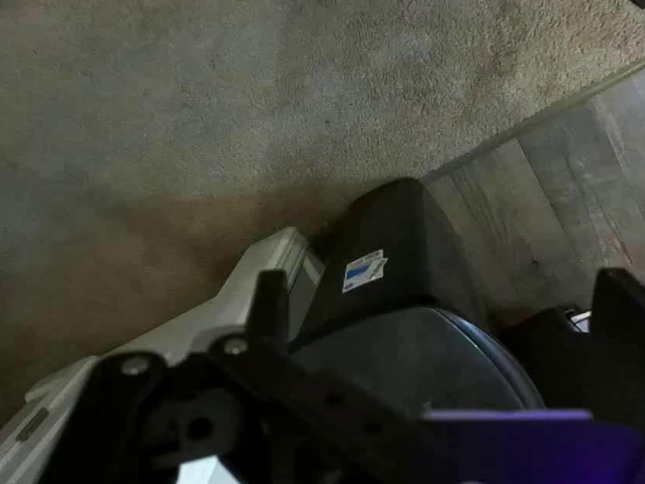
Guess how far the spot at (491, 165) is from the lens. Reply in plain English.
I'd say 1.23 meters.
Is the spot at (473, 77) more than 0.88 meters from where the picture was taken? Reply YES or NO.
YES
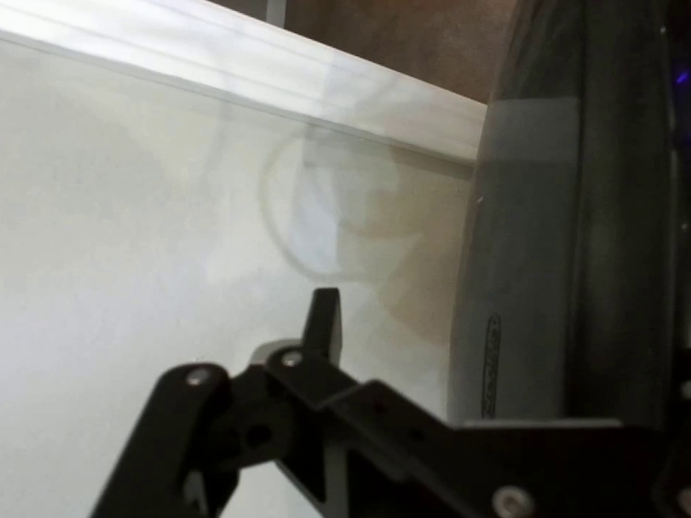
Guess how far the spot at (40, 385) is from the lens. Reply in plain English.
I'd say 0.30 meters.
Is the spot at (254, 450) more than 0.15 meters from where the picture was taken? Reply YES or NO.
NO
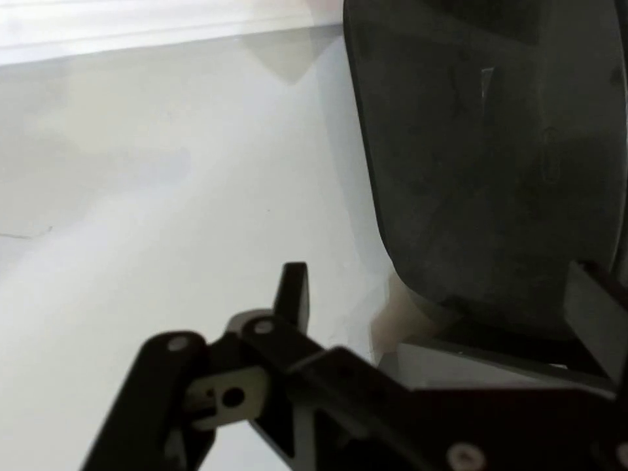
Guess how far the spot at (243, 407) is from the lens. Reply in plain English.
I'd say 0.12 meters.
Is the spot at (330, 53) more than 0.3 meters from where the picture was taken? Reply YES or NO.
YES
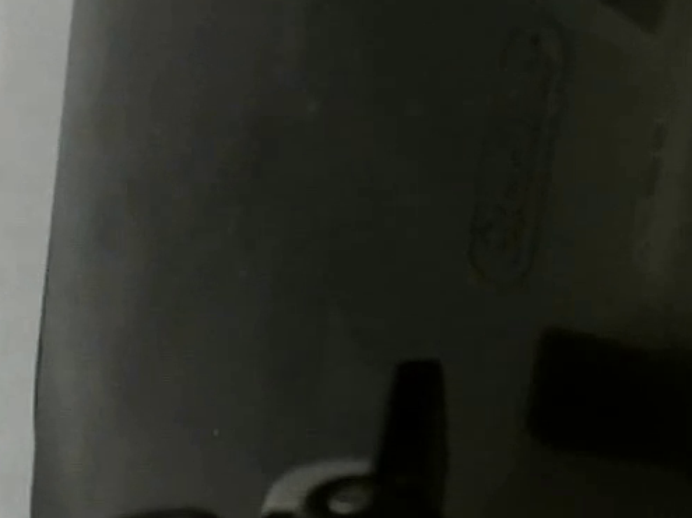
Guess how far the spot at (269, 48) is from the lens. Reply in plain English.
I'd say 0.22 meters.
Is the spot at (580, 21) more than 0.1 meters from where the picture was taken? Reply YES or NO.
YES
